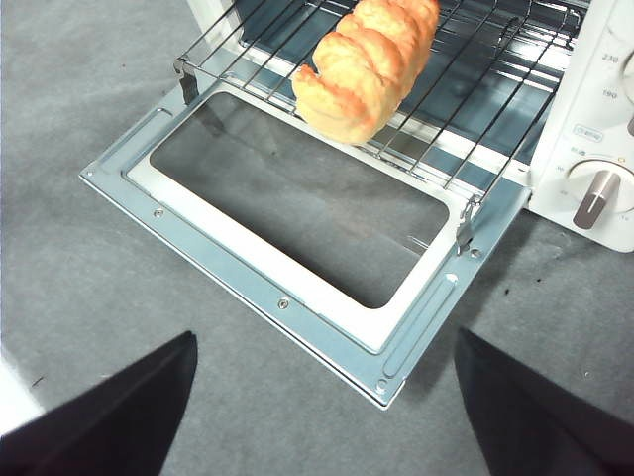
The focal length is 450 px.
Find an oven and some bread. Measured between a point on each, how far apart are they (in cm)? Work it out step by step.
Oven: pixel (353, 245), depth ~ 33.5 cm
Bread: pixel (370, 59), depth ~ 24.8 cm
Difference in the image plane ~ 10.4 cm
Depth difference = 33.5 - 24.8 = 8.7 cm
Straight-line distance = sqrt(difference in the image plane**2 + depth difference**2) = sqrt(10.4**2 + 8.7**2) = 13.6 cm
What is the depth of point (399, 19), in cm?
25.3
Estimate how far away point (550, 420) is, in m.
0.08
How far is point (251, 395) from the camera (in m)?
0.30
